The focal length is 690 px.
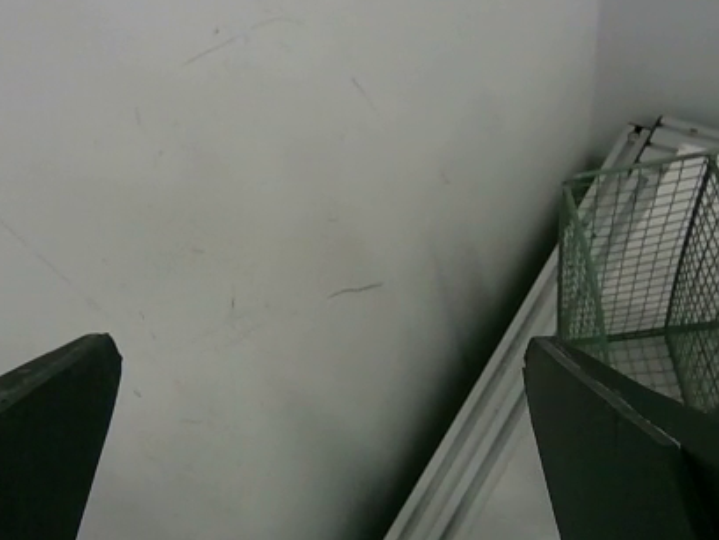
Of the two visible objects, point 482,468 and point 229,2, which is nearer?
point 229,2

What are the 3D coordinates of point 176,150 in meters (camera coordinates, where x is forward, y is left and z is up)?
(0.328, 0.089, 0.059)

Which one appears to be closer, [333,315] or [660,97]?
[333,315]

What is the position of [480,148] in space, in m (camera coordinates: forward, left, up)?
(0.621, -0.108, 0.111)

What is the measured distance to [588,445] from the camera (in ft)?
0.376

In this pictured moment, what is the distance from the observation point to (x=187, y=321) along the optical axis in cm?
38.1

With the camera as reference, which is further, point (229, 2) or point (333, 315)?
point (333, 315)

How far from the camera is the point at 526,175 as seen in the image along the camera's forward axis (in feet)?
2.422

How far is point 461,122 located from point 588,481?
0.483 meters

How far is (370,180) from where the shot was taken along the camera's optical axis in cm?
48.6

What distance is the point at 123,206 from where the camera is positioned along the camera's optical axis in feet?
1.028

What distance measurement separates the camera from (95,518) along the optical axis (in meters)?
0.374

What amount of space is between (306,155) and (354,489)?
0.372 m

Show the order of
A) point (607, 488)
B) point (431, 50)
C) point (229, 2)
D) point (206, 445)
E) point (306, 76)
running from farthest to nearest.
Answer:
point (431, 50) > point (206, 445) > point (306, 76) > point (229, 2) > point (607, 488)

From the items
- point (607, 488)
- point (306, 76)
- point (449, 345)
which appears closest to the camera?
point (607, 488)

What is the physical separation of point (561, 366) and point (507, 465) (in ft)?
1.642

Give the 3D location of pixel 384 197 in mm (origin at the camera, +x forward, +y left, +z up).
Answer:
(512, -17, 55)

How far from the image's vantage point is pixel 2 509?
0.327 ft

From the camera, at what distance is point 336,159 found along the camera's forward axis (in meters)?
0.443

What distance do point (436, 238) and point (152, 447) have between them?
1.045ft

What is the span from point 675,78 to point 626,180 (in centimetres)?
12.2

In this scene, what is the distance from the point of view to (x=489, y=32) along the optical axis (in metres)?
0.546

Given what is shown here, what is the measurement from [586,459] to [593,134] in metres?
0.824
